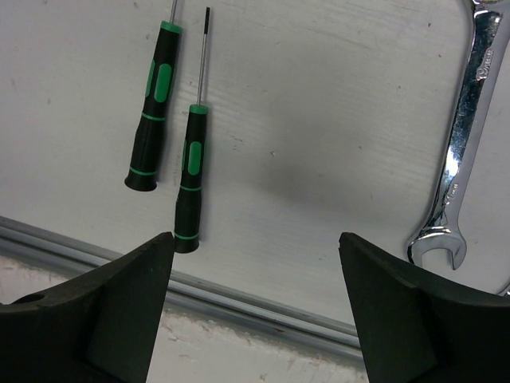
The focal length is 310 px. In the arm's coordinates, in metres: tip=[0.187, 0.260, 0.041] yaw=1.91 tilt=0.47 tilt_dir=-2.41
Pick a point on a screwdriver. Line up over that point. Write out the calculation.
Screwdriver: at (149, 139)
Where the gripper would land: (271, 195)
Offset right in the image ≈ -0.071 m
Offset up in the image ≈ 0.037 m
Image right, in the arm's axes = (cos(yaw), sin(yaw)) = (cos(1.91), sin(1.91)) = (-0.333, 0.943)
Image up, in the arm's axes = (-sin(yaw), cos(yaw)) = (-0.943, -0.333)
Move = offset right × image right + offset up × image up = -0.071 × (-0.333, 0.943) + 0.037 × (-0.943, -0.333) = (-0.011, -0.079) m
Target = tip + move = (0.187, 0.260) + (-0.011, -0.079) = (0.176, 0.181) m
Length of the move = √((-0.011)² + (-0.079)²) = 0.080 m
Lined up to begin with (within 0.02 m)? 0.080 ≥ 0.02, so no
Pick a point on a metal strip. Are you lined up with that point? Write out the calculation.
Metal strip: at (45, 249)
Where the gripper would land: (271, 195)
Offset right in the image ≈ -0.189 m
Offset up in the image ≈ -0.063 m
Image right, in the arm's axes = (cos(yaw), sin(yaw)) = (cos(1.91), sin(1.91)) = (-0.333, 0.943)
Image up, in the arm's axes = (-sin(yaw), cos(yaw)) = (-0.943, -0.333)
Move = offset right × image right + offset up × image up = -0.189 × (-0.333, 0.943) + (-0.063) × (-0.943, -0.333) = (0.122, -0.157) m
Target = tip + move = (0.187, 0.260) + (0.122, -0.157) = (0.309, 0.103) m
Length of the move = √(0.122² + (-0.157)²) = 0.199 m
Lined up (within 0.02 m)? 0.199 ≥ 0.02, so no
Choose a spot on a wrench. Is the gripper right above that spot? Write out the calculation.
Wrench: at (440, 231)
Where the gripper would land: (271, 195)
Offset right in the image ≈ 0.103 m
Offset up in the image ≈ -0.016 m
Image right, in the arm's axes = (cos(yaw), sin(yaw)) = (cos(1.91), sin(1.91)) = (-0.333, 0.943)
Image up, in the arm's axes = (-sin(yaw), cos(yaw)) = (-0.943, -0.333)
Move = offset right × image right + offset up × image up = 0.103 × (-0.333, 0.943) + (-0.016) × (-0.943, -0.333) = (-0.019, 0.102) m
Target = tip + move = (0.187, 0.260) + (-0.019, 0.102) = (0.168, 0.362) m
Length of the move = √((-0.019)² + 0.102²) = 0.104 m
Lined up (within 0.02 m)? 0.104 ≥ 0.02, so no
